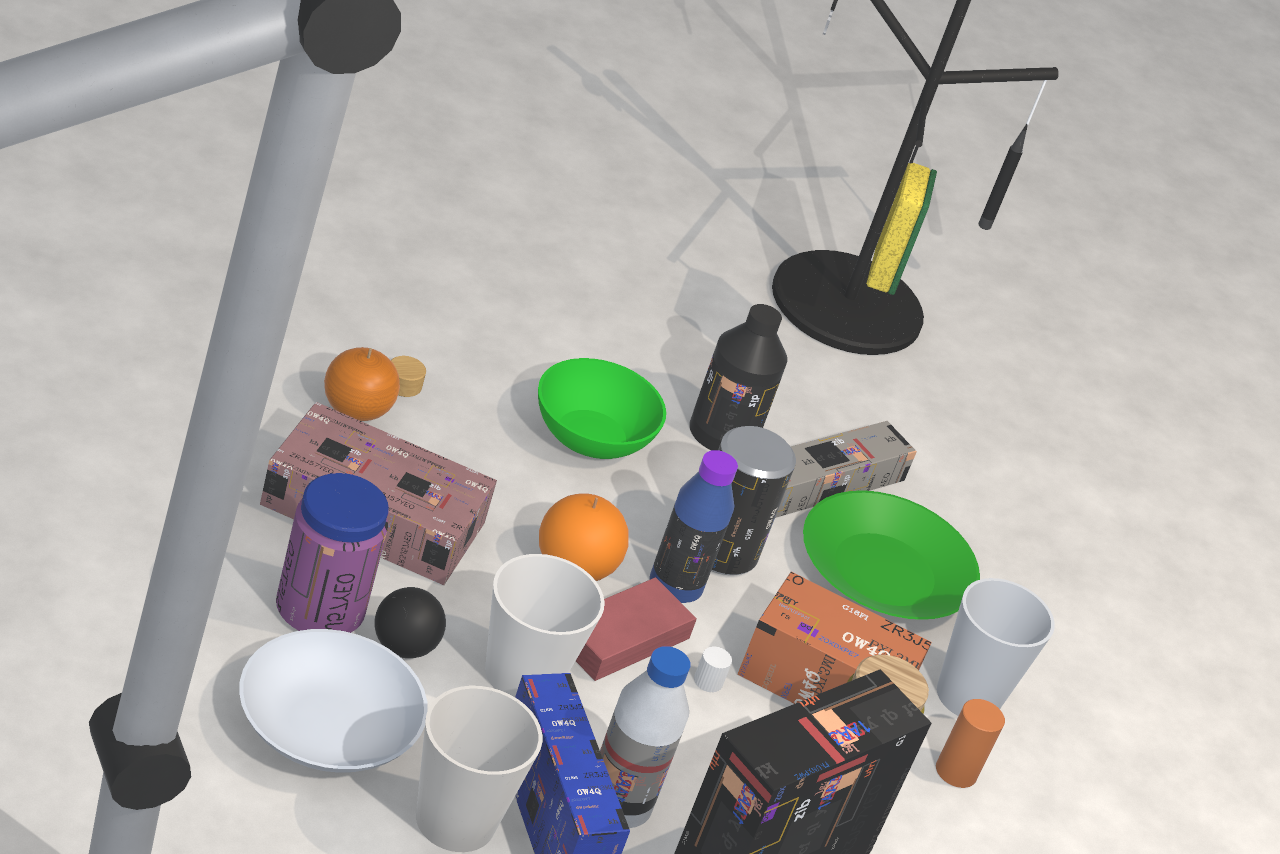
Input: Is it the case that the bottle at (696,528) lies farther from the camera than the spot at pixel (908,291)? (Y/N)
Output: N
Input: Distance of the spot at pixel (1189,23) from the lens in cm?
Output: roughly 325cm
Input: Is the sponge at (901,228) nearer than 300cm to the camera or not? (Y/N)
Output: Y
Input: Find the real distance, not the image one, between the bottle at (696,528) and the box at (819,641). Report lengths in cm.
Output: roughly 14cm
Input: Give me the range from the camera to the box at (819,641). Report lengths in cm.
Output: roughly 207cm
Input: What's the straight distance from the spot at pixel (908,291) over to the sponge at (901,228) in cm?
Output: roughly 33cm
